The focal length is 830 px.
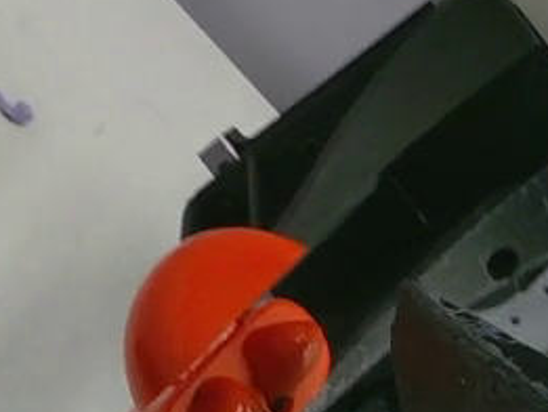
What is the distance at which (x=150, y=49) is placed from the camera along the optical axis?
673 mm

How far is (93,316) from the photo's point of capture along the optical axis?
0.50 meters

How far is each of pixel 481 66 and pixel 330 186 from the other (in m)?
0.05

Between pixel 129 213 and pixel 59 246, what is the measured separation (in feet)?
0.24

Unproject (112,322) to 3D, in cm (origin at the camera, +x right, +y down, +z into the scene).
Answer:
(-10.3, 7.4, 51.3)

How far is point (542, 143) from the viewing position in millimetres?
220

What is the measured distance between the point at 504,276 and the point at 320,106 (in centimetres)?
6.4

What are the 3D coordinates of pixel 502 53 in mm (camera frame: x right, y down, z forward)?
(55, -37, 206)

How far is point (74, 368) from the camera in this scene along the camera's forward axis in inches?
18.70

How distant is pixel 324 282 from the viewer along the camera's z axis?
0.709 feet

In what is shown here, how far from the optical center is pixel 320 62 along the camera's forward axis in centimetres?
77.9

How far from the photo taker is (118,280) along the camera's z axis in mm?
532

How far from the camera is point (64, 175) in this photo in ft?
1.77

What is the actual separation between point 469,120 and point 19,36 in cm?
42.9

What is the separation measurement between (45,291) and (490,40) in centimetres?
34.9

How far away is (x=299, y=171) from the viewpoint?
22.8 centimetres

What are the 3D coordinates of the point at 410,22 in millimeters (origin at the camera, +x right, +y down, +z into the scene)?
(35, -47, 217)

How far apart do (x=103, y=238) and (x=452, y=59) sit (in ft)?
1.23
